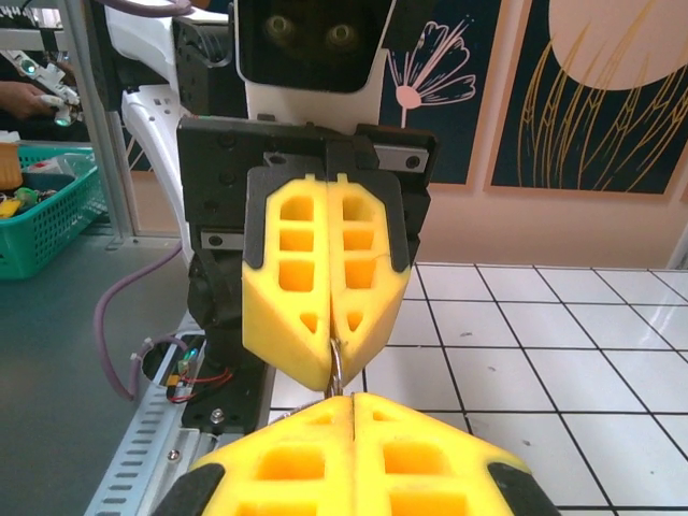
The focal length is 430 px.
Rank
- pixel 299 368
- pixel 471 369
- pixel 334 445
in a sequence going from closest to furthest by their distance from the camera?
pixel 334 445, pixel 299 368, pixel 471 369

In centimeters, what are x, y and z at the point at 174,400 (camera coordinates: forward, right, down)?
(41.8, -16.7, 13.7)

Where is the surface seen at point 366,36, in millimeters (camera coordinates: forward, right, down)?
(127, 7, -68)

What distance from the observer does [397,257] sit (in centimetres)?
13.2

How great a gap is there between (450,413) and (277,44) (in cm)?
39.6

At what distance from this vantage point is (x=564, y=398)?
45.5cm

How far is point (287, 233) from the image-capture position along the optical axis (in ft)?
0.42

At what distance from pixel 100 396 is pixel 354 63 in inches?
17.11

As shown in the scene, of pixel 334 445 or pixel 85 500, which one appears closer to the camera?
pixel 334 445

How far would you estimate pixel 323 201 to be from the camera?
137mm

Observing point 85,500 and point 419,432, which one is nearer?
point 419,432

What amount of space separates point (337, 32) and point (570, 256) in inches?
30.49

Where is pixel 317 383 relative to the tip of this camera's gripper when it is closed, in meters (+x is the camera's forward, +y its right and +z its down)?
(0.024, -0.009, -0.001)

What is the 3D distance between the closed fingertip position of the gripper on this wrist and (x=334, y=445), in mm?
24

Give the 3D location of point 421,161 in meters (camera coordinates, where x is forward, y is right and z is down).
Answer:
(0.178, 0.033, -0.042)

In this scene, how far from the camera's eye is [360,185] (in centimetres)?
14.4

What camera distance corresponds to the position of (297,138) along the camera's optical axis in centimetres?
15.2

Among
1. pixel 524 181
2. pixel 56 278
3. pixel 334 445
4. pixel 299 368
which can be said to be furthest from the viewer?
pixel 524 181

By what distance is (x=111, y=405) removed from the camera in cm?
41.9

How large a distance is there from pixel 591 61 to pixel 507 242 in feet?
1.00

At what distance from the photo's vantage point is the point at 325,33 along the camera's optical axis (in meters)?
0.13

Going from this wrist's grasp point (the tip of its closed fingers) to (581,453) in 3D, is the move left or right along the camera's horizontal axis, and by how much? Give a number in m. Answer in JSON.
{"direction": "right", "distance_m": 0.222}

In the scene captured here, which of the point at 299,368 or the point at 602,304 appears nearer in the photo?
the point at 299,368

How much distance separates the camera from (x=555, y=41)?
0.61 metres

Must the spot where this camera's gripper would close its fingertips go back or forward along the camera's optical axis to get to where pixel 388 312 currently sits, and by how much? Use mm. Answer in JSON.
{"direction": "forward", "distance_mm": 33}

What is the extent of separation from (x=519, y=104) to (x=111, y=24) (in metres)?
0.56

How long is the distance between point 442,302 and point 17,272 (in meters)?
0.59
